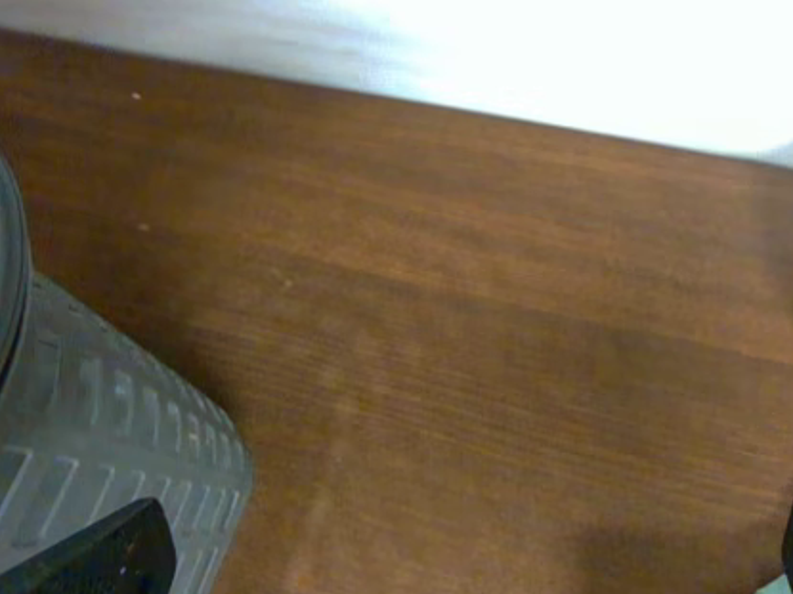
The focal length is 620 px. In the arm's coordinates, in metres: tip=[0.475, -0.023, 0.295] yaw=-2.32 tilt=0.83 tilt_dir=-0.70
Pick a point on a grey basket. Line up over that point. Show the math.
Grey basket: pixel (46, 426)
Going straight down, the gripper lands at: (506, 550)
Error right in the picture ≈ -0.134 m
Error up in the picture ≈ 0.031 m
Picture right, in the arm's axes = (cos(yaw), sin(yaw)) = (cos(-2.32), sin(-2.32)) = (-0.681, -0.732)
Picture up, in the arm's axes = (-sin(yaw), cos(yaw)) = (0.732, -0.681)
Move = error right × picture right + error up × picture up = -0.134 × (-0.681, -0.732) + 0.031 × (0.732, -0.681) = (0.114, 0.077) m
Target = tip + move = (0.475, -0.023) + (0.114, 0.077) = (0.589, 0.054) m
Distance to move = √(0.114² + 0.077²) = 0.138 m
Lined up already (within 0.02 m)? 0.138 ≥ 0.02, so no
